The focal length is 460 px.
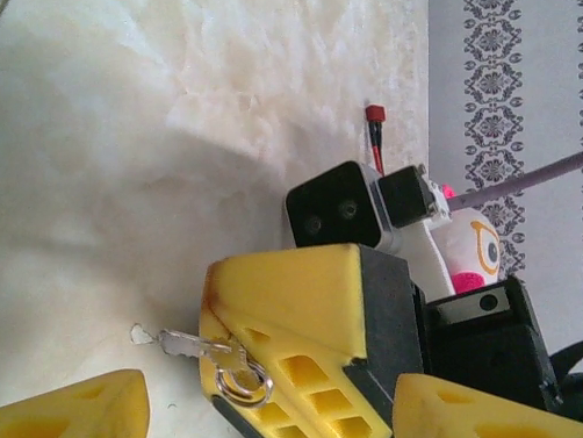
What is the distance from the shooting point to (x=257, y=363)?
11.3 cm

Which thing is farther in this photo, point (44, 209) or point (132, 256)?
point (132, 256)

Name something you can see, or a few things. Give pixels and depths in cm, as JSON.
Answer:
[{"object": "key", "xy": [188, 346], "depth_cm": 12.3}]

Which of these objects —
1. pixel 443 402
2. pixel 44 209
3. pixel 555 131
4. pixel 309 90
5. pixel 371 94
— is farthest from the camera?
pixel 555 131

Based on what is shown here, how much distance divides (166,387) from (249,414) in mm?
33

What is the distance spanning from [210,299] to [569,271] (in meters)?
0.585

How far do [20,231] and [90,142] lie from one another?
30 millimetres

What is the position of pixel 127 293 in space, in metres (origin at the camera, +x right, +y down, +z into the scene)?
(-0.047, 0.021, 0.128)

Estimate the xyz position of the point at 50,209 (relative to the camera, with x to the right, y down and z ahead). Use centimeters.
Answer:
(-5.8, -0.2, 10.6)

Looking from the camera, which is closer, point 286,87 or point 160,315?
point 160,315

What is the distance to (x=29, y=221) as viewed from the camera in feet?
0.332

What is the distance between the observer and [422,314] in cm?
15.9

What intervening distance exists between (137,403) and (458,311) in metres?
0.118

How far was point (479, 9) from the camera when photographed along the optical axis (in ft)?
2.121

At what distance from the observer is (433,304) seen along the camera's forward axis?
0.171 meters

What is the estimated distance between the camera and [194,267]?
0.155 m

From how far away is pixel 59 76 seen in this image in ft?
0.358

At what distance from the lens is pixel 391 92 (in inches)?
16.40
